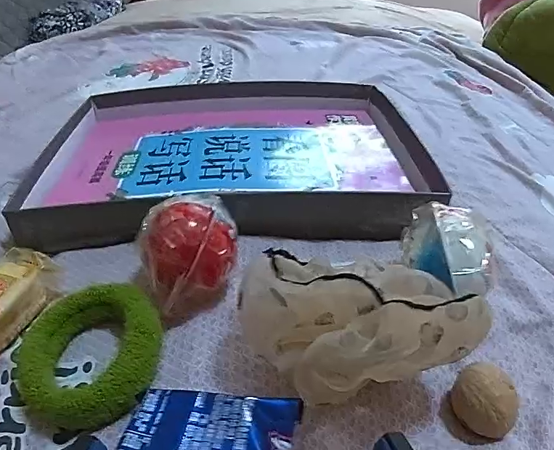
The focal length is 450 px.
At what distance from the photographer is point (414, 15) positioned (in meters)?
1.250

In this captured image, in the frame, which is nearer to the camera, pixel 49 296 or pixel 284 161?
pixel 49 296

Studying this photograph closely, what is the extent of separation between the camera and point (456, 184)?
1.156ft

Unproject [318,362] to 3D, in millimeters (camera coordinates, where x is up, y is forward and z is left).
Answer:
(-47, 147, -15)

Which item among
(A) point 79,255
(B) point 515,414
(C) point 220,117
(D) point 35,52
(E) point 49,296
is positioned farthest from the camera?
(D) point 35,52

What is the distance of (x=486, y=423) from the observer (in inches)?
6.14

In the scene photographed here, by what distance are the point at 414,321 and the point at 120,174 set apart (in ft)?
0.935

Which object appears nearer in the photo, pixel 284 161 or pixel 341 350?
pixel 341 350

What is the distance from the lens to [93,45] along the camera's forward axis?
0.741 m

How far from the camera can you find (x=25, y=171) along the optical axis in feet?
1.138

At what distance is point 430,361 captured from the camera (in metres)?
0.136

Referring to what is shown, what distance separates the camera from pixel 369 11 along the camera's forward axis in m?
1.235

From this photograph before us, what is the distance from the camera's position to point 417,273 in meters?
0.183

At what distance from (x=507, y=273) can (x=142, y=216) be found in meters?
0.231

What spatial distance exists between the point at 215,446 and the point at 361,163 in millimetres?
279

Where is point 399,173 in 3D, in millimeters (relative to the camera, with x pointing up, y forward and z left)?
(44, 351, -98)

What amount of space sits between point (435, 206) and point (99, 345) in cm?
18.8
